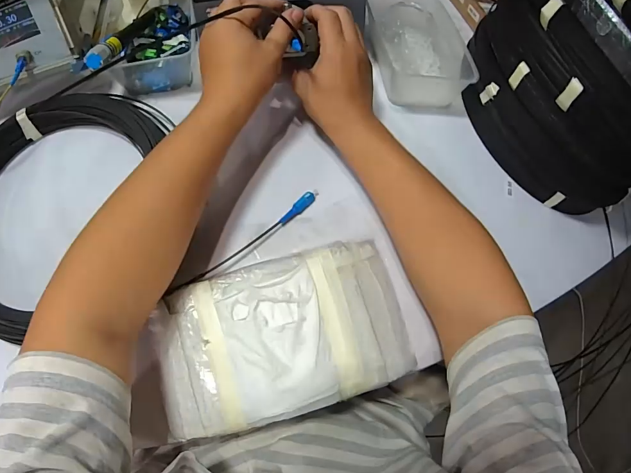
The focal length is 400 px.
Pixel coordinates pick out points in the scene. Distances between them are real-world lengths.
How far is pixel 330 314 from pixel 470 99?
0.337m

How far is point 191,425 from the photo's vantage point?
0.306 m

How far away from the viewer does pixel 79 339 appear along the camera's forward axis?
0.737 ft

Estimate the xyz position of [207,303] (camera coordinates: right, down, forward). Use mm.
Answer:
(-93, 59, 334)

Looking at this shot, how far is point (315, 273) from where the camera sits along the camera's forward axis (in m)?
0.354

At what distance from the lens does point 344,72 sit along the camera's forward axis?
36.9cm

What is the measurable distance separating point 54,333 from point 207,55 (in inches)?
11.06

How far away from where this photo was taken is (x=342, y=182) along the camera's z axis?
1.426ft

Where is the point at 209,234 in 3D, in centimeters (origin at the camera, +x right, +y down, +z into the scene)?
(-10.7, -0.2, 39.2)

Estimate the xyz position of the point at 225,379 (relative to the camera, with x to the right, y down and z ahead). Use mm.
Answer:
(-70, 121, 312)

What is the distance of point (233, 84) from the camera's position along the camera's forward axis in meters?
0.327

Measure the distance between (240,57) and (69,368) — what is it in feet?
0.954

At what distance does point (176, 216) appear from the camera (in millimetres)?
295

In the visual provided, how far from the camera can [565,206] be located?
43.6 cm

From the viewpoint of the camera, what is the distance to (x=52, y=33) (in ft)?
1.149

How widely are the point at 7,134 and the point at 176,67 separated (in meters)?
0.237
